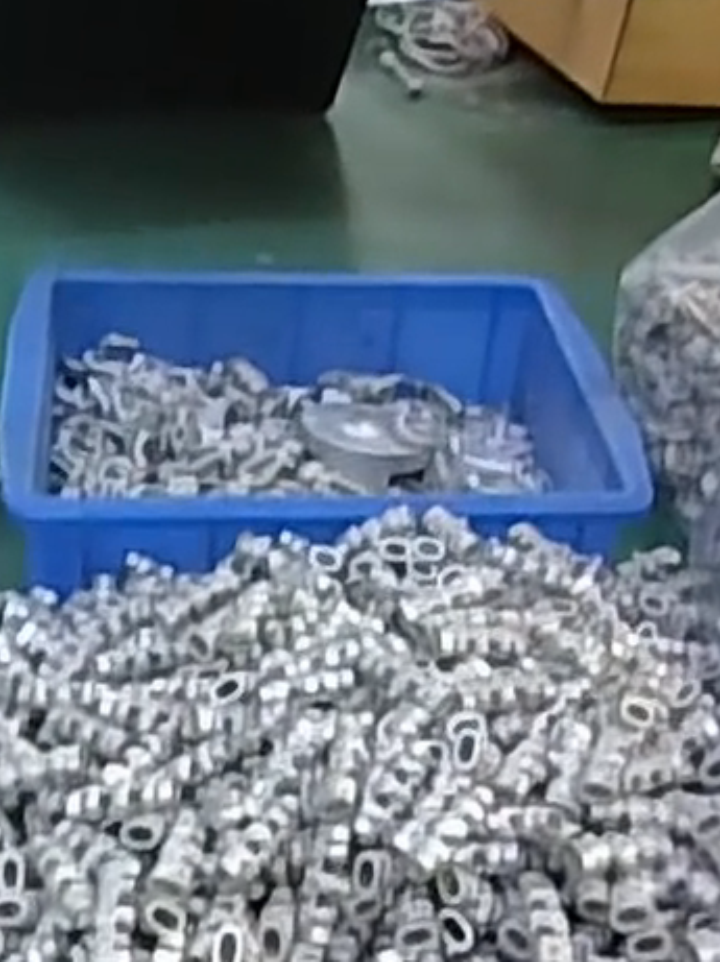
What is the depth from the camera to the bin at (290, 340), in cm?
61.5
